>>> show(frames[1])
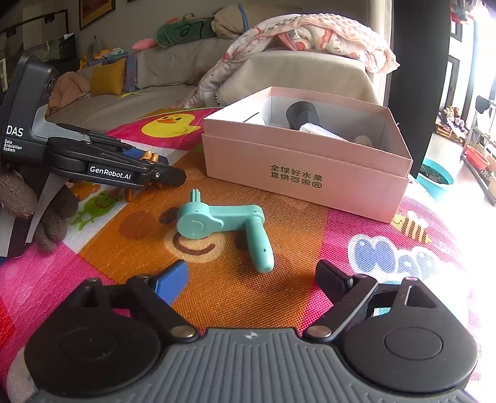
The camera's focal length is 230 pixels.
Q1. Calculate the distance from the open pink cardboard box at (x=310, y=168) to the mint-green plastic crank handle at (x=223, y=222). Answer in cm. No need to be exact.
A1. About 9 centimeters.

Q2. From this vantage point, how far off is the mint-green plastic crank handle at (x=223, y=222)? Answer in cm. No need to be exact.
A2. 18 centimeters.

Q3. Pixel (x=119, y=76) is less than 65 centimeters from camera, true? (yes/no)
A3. no

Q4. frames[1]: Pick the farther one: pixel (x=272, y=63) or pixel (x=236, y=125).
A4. Pixel (x=272, y=63), it's more distant.

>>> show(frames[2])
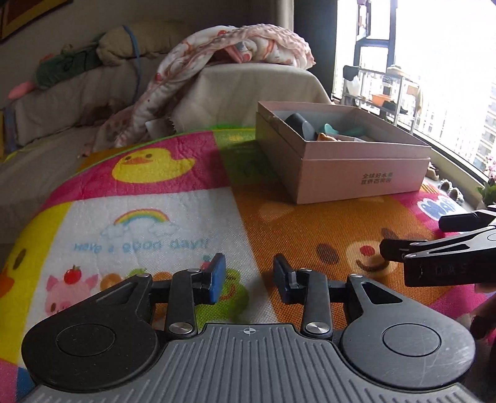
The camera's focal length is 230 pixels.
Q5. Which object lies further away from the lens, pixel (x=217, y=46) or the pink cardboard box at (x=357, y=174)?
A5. Farther: pixel (x=217, y=46)

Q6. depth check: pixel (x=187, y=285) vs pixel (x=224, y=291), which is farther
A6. It would be pixel (x=224, y=291).

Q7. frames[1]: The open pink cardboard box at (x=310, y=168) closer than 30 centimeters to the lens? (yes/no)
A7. yes

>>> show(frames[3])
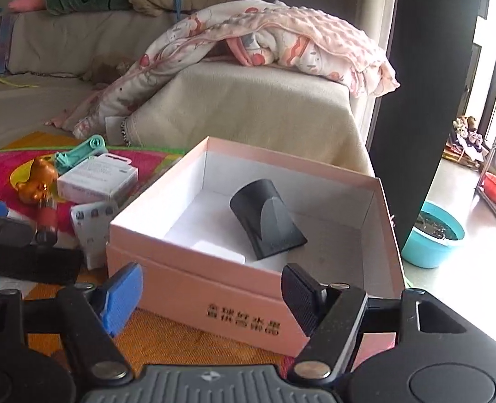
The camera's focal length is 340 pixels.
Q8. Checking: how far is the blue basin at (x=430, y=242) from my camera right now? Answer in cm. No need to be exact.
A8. Roughly 117 centimeters.

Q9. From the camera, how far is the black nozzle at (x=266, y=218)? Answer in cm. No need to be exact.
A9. I'd estimate 32 centimeters.

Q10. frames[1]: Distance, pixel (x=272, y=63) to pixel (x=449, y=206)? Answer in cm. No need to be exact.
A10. ~137 centimeters

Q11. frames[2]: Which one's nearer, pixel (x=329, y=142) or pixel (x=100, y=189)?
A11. It's pixel (x=329, y=142).

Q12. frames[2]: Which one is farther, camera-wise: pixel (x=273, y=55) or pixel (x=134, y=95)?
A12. Probably pixel (x=134, y=95).

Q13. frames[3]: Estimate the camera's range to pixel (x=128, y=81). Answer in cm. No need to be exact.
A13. 51 centimeters.

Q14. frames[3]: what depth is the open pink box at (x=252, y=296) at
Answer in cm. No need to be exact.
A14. 20 centimeters or so.

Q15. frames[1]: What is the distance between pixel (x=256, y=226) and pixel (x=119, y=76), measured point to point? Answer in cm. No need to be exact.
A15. Approximately 162 centimeters.

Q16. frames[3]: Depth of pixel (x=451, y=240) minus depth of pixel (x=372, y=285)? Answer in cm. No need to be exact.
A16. The gap is 101 centimeters.

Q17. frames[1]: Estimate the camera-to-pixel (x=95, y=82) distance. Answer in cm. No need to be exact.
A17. About 126 centimeters from the camera.

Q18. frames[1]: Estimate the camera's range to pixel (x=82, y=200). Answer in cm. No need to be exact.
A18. It's roughly 22 centimeters from the lens.

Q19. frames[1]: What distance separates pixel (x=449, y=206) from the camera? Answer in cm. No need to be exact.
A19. I'd say 103 centimeters.

